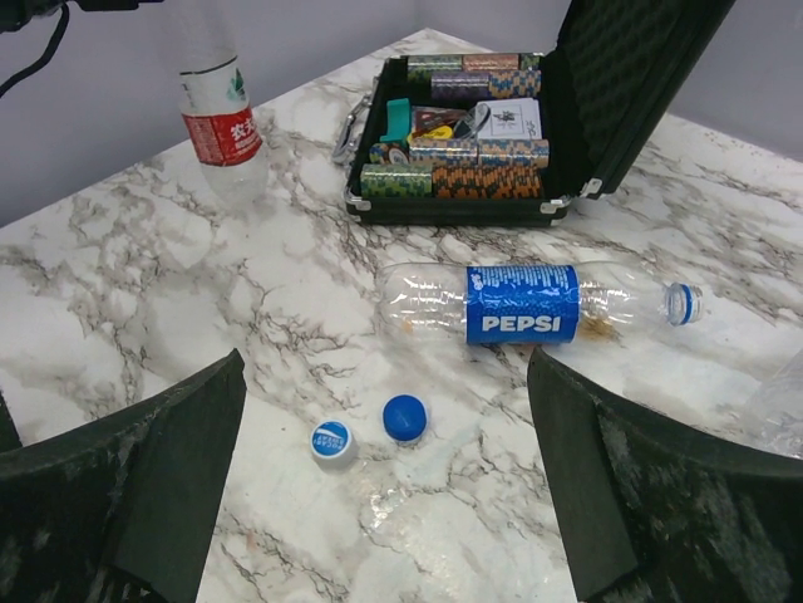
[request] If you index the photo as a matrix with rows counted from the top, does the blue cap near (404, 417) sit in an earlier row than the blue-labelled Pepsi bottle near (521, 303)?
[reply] No
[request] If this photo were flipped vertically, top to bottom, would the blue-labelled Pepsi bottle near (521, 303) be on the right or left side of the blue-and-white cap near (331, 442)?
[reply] Right
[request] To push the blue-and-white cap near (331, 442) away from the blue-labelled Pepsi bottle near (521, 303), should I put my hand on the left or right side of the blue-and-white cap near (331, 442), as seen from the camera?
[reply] Right
